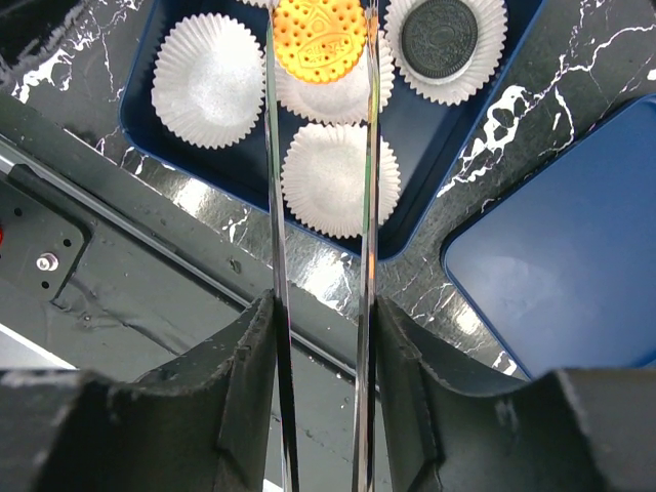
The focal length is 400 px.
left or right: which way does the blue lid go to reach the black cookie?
left
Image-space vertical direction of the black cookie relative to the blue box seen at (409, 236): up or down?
up
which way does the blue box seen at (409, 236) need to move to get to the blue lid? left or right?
right
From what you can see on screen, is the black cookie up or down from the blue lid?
up
